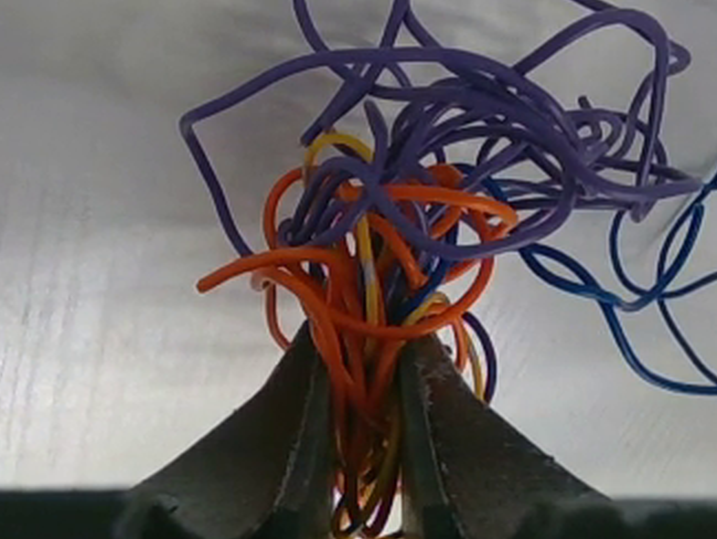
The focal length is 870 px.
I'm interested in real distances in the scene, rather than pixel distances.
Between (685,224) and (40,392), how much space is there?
16.9 cm

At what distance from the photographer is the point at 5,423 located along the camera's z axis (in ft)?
0.546

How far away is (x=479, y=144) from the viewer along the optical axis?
6.61 inches

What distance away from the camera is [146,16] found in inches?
5.15

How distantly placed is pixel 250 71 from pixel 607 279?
0.128m

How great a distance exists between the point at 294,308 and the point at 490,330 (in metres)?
0.063

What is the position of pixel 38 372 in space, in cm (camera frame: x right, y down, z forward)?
(-5.9, 1.9, 16.3)

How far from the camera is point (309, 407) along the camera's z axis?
102mm

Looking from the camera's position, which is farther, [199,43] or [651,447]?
[651,447]

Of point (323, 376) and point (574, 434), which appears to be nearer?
point (323, 376)

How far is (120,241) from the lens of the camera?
153 mm

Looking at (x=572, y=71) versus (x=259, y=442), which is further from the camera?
(x=572, y=71)

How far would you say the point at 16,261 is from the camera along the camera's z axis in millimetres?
146

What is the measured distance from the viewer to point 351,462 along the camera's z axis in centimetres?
12.2

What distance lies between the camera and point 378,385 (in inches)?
4.84

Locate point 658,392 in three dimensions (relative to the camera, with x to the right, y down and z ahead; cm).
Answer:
(10.1, 4.1, 29.0)

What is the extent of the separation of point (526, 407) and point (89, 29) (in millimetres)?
172
